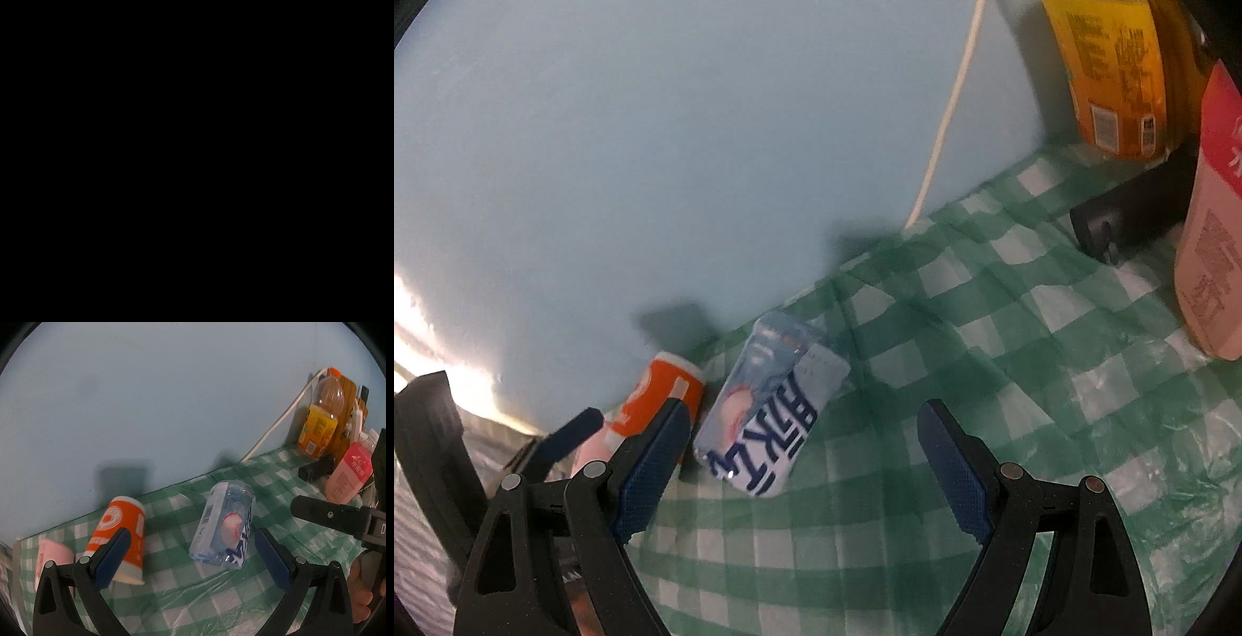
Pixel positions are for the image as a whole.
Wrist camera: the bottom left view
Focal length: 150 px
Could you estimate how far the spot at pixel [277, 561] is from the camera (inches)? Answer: 2.6 inches, roughly.
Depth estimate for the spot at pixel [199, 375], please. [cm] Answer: Looks like 15.7 centimetres.
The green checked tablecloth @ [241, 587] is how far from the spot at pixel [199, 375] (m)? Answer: Roughly 0.293 metres in a straight line.
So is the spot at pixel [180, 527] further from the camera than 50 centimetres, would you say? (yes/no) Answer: no
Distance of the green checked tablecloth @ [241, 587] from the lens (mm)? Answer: Somewhere near 162 millimetres.
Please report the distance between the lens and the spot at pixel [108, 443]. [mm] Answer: Roughly 178 millimetres.
